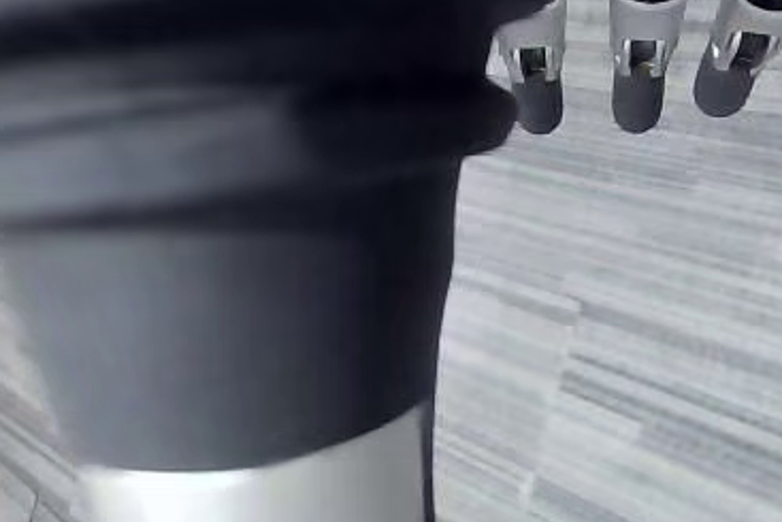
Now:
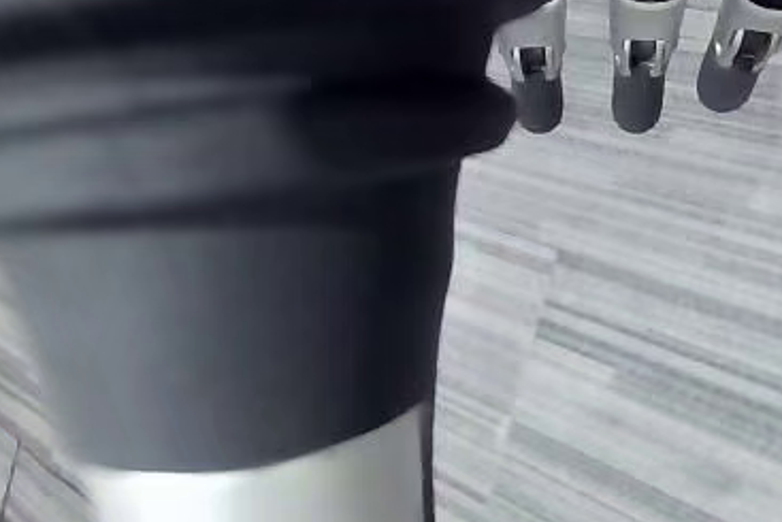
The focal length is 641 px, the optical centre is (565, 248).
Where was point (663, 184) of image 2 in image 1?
[688, 236]
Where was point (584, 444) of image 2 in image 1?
[612, 502]
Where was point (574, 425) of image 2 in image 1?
[601, 482]
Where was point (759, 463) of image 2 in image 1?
out of view
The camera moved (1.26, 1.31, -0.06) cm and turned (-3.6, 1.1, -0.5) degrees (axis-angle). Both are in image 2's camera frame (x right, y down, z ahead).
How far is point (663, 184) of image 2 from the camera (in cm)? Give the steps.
In image 1: (688, 236)
Lens distortion: small
Without the rotation = (688, 236) rotated by (3.6, -1.1, 0.5) degrees = (676, 197)
Disparity in x = 676 - 663 = 13 px
Pixels from centre = 676 - 565 = 111 px
Depth = (focal length × move right - pixels from centre × move ahead) / disparity = (641 × 1.26 - 111 × (-0.06)) / 13 = (807.66 - (-6.66)) / 13 = 814.32 / 13 = 62.6 cm
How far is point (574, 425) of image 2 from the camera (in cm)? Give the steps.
In image 1: (601, 482)
Lens distortion: small
Without the rotation = (601, 482) rotated by (3.6, -1.1, 0.5) degrees = (586, 437)
Disparity in x = 586 - 574 = 12 px
Pixels from centre = 586 - 565 = 21 px
Depth = (focal length × move right - pixels from centre × move ahead) / disparity = (641 × 1.26 - 21 × (-0.06)) / 12 = (807.66 - (-1.26)) / 12 = 808.92 / 12 = 67.4 cm
